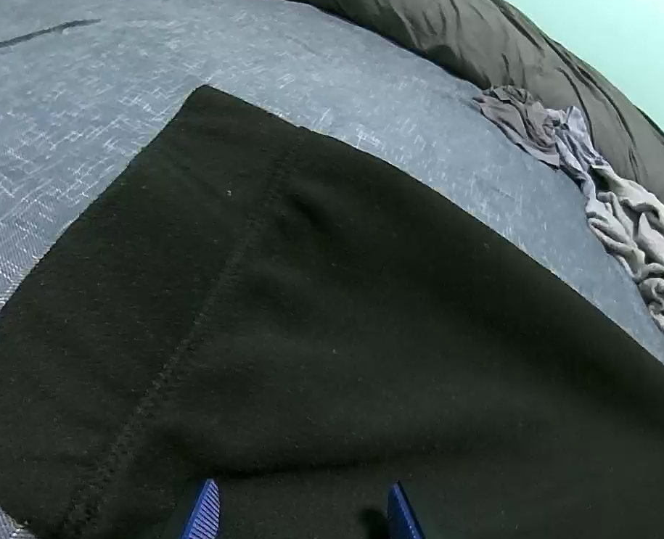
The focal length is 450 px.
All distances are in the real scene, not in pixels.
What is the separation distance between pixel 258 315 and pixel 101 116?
7.18 inches

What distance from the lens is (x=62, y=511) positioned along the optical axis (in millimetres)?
91

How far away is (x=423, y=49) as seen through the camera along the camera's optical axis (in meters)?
0.72

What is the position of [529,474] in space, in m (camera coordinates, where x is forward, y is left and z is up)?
(0.166, -0.088, -0.084)

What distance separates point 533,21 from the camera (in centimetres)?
86.6

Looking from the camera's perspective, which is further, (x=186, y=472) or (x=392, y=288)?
(x=392, y=288)

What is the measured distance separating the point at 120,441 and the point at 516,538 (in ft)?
0.50

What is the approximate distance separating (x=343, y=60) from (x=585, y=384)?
482mm

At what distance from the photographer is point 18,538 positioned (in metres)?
0.08

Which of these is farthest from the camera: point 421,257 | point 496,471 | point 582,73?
point 582,73

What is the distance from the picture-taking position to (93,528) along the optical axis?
3.63 inches

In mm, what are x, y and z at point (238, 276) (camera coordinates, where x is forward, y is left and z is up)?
(164, 34, -2)

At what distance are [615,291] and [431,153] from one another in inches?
9.54

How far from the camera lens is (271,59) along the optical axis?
440mm

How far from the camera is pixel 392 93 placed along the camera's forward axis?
1.658ft

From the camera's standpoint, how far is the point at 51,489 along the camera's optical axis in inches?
3.70

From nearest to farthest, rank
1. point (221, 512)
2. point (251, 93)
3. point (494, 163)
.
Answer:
point (221, 512), point (251, 93), point (494, 163)

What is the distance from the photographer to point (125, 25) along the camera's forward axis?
15.51 inches

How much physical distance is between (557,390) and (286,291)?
0.457ft

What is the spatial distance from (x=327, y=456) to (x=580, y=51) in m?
1.12

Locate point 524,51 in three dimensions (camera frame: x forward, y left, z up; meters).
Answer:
(0.709, -0.352, 0.421)

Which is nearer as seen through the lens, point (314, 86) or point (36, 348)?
point (36, 348)

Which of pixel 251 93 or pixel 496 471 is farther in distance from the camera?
pixel 251 93
